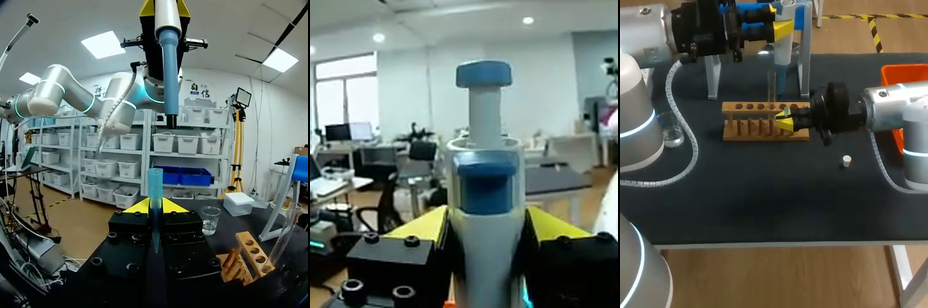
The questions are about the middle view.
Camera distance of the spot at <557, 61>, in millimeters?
Close to 4962 millimeters.
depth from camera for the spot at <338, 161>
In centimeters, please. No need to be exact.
About 541 centimeters from the camera.
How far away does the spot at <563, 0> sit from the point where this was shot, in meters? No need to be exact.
Close to 3.39 meters.
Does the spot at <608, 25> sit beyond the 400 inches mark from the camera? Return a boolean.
false
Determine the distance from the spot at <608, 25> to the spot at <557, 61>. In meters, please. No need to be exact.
Somewhere around 1.11 meters.
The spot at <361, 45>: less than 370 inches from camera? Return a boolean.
true
